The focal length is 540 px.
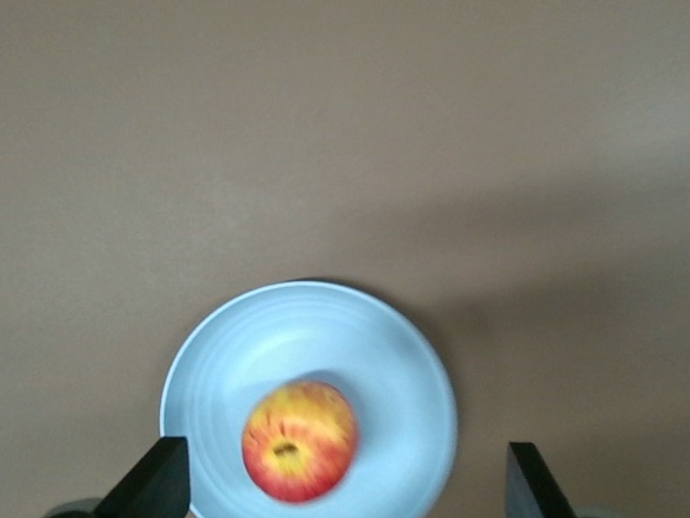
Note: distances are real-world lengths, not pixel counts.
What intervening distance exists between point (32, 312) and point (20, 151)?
11.3 cm

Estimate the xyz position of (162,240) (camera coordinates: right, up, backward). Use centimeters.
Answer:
(-12.7, 1.3, -38.6)

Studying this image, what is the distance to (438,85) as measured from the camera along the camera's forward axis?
366 millimetres

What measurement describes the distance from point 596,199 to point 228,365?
280mm

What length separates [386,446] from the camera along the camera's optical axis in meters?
0.375

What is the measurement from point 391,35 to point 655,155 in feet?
0.655

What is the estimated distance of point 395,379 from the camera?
37.0 cm

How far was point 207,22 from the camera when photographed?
375mm

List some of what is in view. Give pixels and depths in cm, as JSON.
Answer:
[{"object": "apple", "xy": [298, 442], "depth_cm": 32.5}]

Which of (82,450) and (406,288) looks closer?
(406,288)

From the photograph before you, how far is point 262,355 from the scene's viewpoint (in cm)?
38.1

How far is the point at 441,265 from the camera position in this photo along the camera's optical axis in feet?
1.225

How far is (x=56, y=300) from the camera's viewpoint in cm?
39.4

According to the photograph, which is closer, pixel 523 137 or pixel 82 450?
pixel 523 137

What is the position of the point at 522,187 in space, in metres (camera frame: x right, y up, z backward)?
(0.123, 0.050, -0.366)

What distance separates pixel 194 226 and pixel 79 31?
0.501 feet

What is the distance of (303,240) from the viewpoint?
0.379 metres
